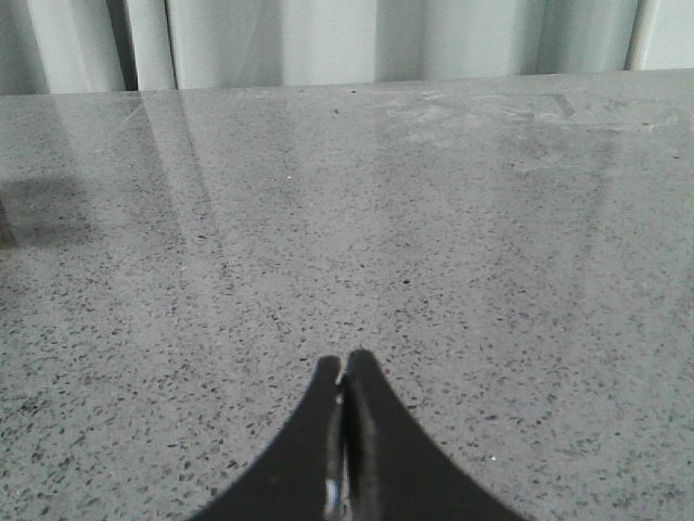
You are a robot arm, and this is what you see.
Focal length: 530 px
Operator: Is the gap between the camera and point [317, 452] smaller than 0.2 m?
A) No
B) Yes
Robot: B
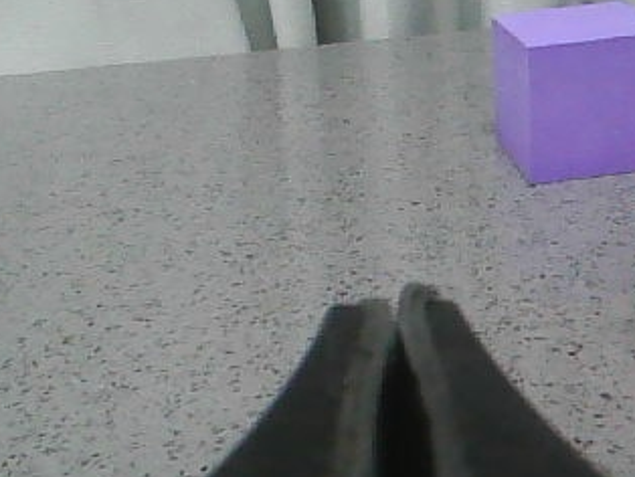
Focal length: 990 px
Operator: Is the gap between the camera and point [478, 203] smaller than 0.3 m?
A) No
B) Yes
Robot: A
